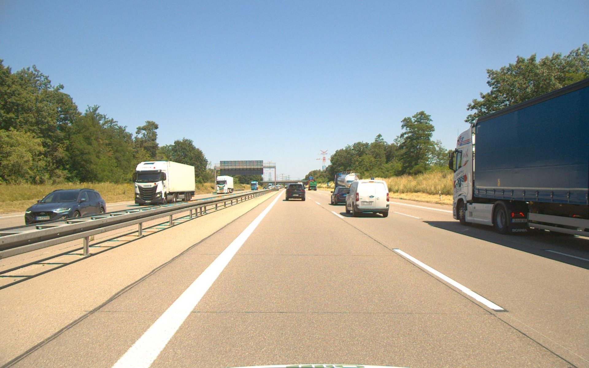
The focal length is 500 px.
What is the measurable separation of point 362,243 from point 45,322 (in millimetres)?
8961

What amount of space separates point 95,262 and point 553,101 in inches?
475

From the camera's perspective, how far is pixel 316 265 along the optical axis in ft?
31.4

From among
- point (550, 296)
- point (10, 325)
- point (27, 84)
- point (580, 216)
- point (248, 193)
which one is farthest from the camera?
point (27, 84)

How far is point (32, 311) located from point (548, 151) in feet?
42.1

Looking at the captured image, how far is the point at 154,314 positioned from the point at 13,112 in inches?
2960

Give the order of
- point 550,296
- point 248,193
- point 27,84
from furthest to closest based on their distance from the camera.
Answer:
point 27,84 > point 248,193 > point 550,296

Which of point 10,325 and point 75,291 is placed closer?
point 10,325

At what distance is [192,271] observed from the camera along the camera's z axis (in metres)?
8.73

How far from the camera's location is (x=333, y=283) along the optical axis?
310 inches

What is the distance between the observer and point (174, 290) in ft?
23.6

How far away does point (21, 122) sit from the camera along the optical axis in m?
70.3

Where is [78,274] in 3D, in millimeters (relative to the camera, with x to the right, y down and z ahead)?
(-3717, 1508, 8339)

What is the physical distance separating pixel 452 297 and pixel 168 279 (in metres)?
4.40

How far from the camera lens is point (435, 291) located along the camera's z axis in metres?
7.35

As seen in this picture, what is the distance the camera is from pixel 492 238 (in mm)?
14726

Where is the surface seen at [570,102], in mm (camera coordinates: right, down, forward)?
(6907, -1897, 12629)

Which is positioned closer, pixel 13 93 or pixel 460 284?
pixel 460 284

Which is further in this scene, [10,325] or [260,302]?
[260,302]

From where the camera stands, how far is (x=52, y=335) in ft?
16.7

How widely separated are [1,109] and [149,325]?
233 ft

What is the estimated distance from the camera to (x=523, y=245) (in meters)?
13.0

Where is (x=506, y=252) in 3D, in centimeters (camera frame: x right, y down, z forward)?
(484, 161, 1160)
